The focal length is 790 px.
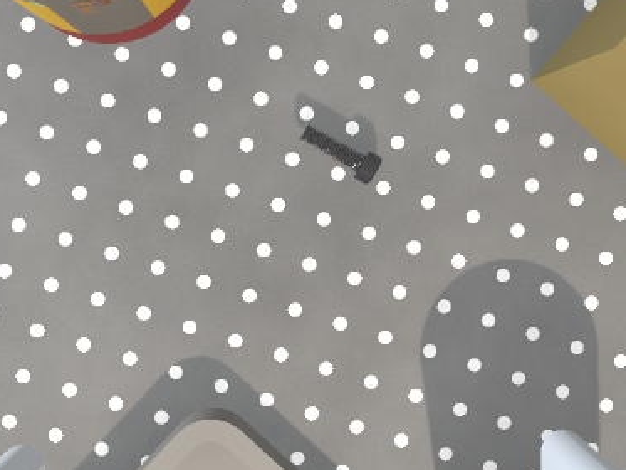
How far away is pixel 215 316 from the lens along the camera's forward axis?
0.779 feet

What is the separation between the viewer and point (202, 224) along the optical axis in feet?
0.772

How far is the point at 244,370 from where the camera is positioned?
23.9cm

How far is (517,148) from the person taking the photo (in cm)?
23.8

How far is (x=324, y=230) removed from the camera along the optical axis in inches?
9.34

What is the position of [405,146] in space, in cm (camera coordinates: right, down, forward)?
(2.8, -2.6, 23.7)

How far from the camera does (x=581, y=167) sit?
24.0cm

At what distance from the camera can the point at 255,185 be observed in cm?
23.5

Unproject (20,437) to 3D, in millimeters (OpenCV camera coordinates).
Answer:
(-87, 60, 237)

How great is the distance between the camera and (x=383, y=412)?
9.52 inches
